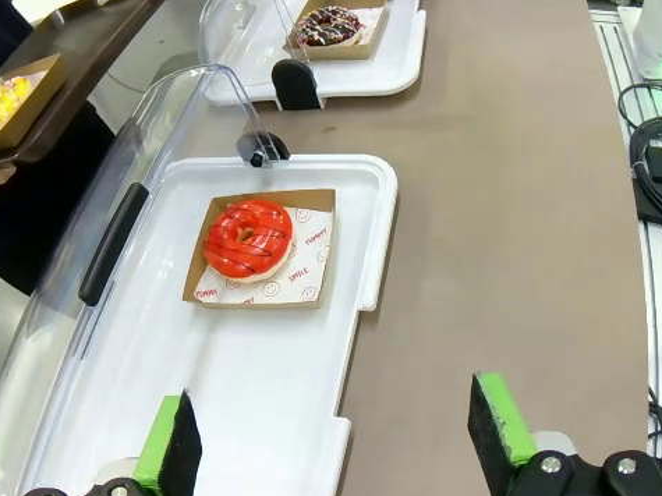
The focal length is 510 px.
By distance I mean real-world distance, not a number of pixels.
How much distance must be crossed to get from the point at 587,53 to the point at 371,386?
1.708 feet

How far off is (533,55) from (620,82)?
0.865 feet

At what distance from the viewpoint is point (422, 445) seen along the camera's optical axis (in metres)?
0.390

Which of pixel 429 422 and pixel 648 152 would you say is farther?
pixel 648 152

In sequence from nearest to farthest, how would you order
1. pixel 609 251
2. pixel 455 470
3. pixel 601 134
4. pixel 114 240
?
1. pixel 114 240
2. pixel 455 470
3. pixel 609 251
4. pixel 601 134

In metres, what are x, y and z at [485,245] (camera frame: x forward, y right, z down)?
(0.475, 0.150, -0.002)

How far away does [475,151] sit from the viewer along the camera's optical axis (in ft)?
1.772

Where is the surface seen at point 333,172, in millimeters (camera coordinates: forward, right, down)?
(540, 3, -82)

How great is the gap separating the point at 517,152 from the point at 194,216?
0.372 metres

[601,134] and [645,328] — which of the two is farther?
[601,134]

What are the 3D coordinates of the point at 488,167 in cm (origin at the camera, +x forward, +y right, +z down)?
(52.4, 17.1, -8.6)

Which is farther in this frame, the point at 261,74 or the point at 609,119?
the point at 261,74

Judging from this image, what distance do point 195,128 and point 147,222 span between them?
164 millimetres

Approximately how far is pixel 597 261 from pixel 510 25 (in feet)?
1.299

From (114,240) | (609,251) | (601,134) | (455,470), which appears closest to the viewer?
(114,240)

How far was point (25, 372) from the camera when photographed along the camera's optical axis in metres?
0.384

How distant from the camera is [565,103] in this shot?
55.1 cm

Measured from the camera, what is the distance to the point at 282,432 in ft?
1.358

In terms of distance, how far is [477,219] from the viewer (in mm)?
493

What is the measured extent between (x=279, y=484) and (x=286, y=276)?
0.645ft

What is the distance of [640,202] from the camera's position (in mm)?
599

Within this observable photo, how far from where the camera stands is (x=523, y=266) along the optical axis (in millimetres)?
454

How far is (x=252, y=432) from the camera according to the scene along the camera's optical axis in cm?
42.0
